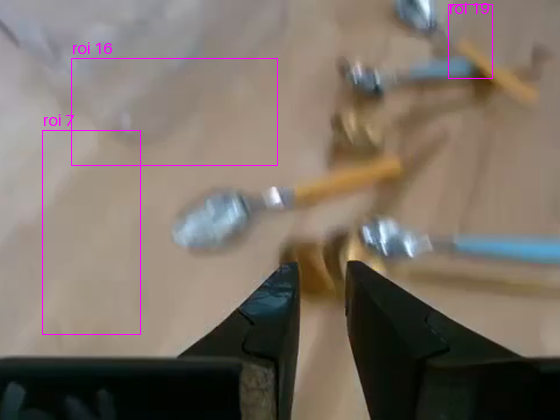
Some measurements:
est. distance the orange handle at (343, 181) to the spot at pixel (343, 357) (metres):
0.133
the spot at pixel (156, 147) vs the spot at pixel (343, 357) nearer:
spot at pixel (343, 357)
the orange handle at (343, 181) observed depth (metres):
0.304
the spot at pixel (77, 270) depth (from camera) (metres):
0.273
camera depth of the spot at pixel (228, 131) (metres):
0.334
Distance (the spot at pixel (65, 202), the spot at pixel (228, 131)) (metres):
0.144
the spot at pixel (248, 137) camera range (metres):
0.331
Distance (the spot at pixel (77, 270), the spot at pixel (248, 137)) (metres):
0.170
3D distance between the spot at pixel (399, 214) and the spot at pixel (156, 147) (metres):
0.210
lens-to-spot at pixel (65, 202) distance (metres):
0.299
